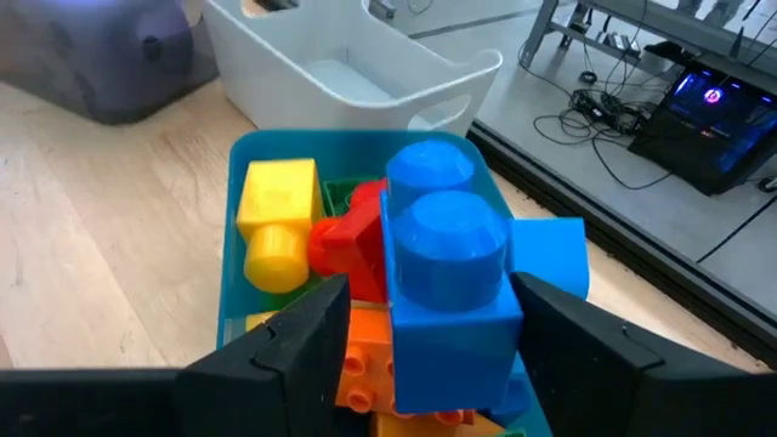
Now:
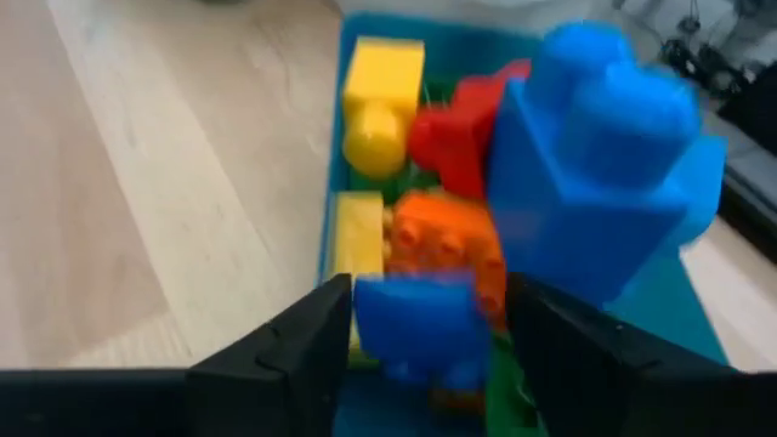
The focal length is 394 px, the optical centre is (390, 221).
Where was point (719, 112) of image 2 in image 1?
[629, 148]
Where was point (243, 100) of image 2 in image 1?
[150, 221]
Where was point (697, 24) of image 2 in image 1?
[594, 76]
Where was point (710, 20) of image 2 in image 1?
[605, 71]
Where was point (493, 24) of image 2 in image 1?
[381, 128]
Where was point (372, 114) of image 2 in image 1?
[269, 235]
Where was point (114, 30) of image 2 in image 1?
[7, 166]
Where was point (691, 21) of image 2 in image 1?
[588, 74]
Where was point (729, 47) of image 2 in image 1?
[624, 93]
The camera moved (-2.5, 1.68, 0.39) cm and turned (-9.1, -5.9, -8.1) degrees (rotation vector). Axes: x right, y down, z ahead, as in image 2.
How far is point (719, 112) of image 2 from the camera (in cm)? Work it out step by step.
Match in image 1: (629, 148)
Lens distortion: small
Without the rotation = (629, 148) rotated by (9.1, 5.9, 8.1) degrees = (713, 115)
Parallax in x = 713 - 719 = -6 px, too small to triangulate
Depth by eye ≈ 180.4 cm
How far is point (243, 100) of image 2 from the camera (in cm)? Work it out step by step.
Match in image 1: (150, 221)
Lens distortion: small
Without the rotation = (150, 221) rotated by (9.1, 5.9, 8.1) degrees = (205, 130)
Parallax in x = 205 - 243 = -38 px
Pixels from centre = 205 - 390 = -185 px
Depth = (focal length × move right - pixels from centre × move ahead) / parallax = (394 × (-2.5) - (-185) × 0.39) / (-38) = (-985 - (-72.15)) / (-38) = -912.85 / (-38) = 24.0 cm
